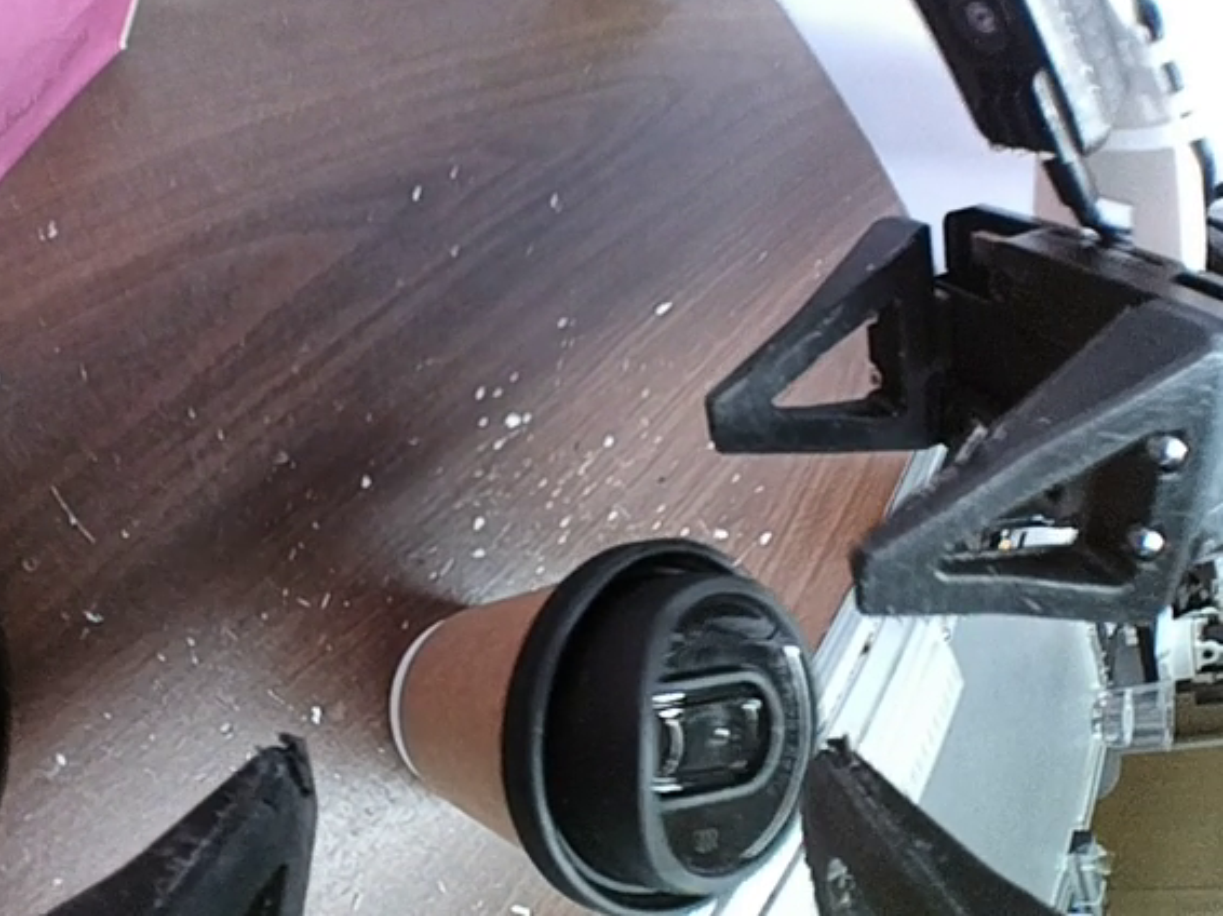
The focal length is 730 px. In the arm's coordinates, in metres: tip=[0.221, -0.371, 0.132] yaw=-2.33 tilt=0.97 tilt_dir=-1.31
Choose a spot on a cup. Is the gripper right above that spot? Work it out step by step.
Cup: pixel (489, 711)
Where the gripper would land: (301, 720)
Error right in the image ≈ 0.019 m
Error up in the image ≈ 0.008 m
Image right, in the arm's axes = (cos(yaw), sin(yaw)) = (cos(-2.33), sin(-2.33)) = (-0.688, -0.725)
Image up, in the arm's axes = (-sin(yaw), cos(yaw)) = (0.725, -0.688)
Move = error right × image right + error up × image up = 0.019 × (-0.688, -0.725) + 0.008 × (0.725, -0.688) = (-0.007, -0.019) m
New position = tip + move = (0.221, -0.371) + (-0.007, -0.019) = (0.214, -0.390) m
Distance to move = √((-0.007)² + (-0.019)²) = 0.02025 m
Lined up (within 0.02 m)? 0.02025 ≥ 0.02, so no
